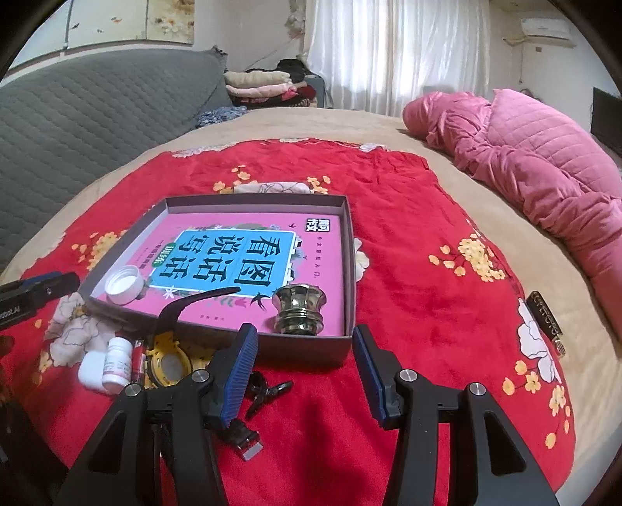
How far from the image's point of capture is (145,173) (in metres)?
0.521

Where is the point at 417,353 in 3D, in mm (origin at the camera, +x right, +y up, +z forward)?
(96, -75, 184)

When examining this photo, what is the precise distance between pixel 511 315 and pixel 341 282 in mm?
208

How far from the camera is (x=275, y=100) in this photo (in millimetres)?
1520

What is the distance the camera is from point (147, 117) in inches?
30.12

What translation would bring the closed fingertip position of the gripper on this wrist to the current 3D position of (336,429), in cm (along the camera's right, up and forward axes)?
(2.0, -7.7, 1.0)

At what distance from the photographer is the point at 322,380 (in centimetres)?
17.1

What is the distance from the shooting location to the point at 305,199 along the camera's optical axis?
0.333 meters

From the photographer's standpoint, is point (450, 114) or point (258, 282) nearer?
point (258, 282)

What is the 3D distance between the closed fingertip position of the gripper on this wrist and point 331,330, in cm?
6.9

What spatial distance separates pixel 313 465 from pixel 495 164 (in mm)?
755

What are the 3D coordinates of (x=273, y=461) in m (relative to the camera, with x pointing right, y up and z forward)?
(-0.022, -0.131, 0.121)

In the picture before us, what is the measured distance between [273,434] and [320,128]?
1012 millimetres

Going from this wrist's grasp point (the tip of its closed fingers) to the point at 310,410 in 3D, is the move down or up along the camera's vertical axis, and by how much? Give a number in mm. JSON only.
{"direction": "down", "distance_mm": 68}

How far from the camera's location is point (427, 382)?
69 millimetres

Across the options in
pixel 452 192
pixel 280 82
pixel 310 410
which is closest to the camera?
pixel 310 410

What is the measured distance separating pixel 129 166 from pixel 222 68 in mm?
1283

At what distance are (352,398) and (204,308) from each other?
0.506ft

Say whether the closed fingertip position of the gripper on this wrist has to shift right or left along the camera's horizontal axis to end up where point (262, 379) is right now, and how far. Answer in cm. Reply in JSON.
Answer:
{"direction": "left", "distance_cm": 3.3}

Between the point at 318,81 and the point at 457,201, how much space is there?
2409mm

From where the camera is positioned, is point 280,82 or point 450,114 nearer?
point 450,114

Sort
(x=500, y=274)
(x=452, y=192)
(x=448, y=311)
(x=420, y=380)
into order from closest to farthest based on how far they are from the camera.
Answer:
(x=420, y=380) → (x=448, y=311) → (x=500, y=274) → (x=452, y=192)

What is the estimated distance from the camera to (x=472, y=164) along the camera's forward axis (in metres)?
0.547

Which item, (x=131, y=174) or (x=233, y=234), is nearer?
(x=233, y=234)

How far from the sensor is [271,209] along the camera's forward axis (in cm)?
34.5

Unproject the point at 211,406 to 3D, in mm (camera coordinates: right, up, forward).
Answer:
(-29, -43, 61)

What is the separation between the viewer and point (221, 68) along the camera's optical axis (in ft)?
4.104
